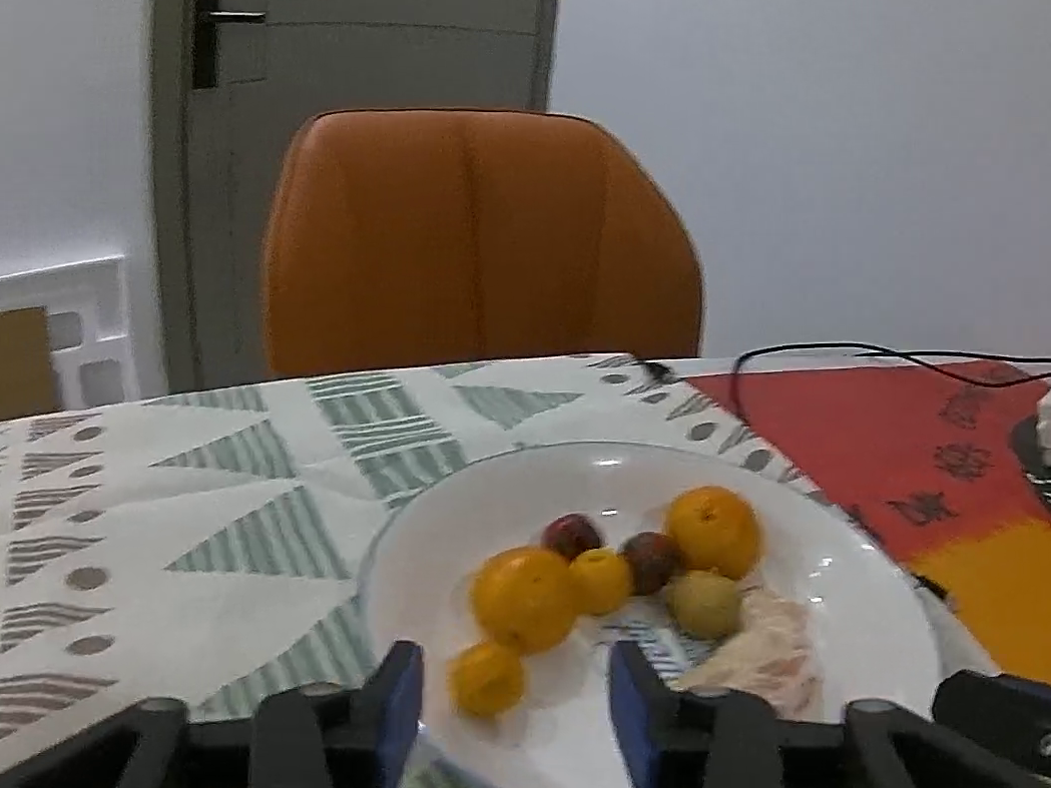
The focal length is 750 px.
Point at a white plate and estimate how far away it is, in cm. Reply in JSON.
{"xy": [551, 755], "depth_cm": 22.8}
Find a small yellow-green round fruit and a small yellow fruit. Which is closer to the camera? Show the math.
Small yellow-green round fruit: at (706, 606), depth ≈ 27.3 cm
Small yellow fruit: at (489, 673), depth ≈ 23.3 cm
Depths: 23.3 < 27.3
Answer: small yellow fruit
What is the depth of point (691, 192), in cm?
121.6
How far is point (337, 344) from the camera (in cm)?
62.3
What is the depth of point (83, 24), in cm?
109.1
